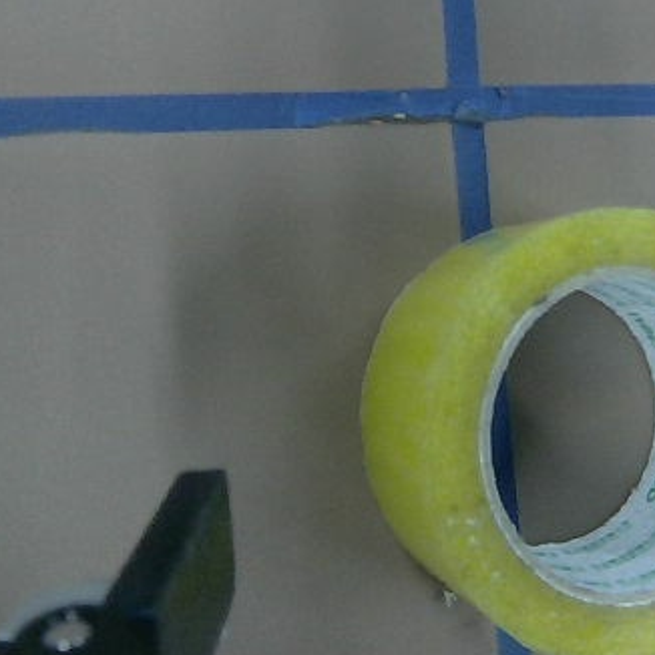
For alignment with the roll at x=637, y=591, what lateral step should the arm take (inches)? 1.4 inches right
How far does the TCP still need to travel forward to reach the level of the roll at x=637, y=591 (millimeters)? 63 millimeters
